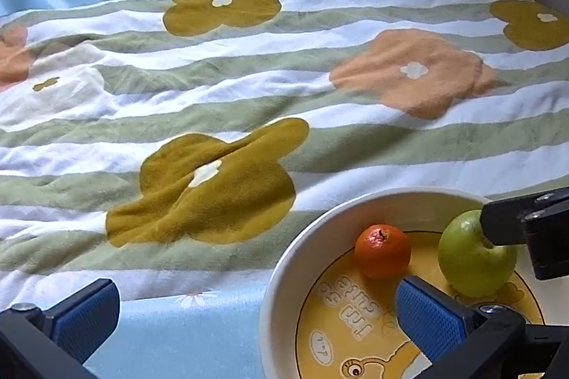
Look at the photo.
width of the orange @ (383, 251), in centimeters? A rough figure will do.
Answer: About 4 cm.
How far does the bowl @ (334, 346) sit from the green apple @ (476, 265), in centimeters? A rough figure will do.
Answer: About 10 cm.
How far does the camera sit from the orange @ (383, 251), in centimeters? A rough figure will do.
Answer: About 27 cm.
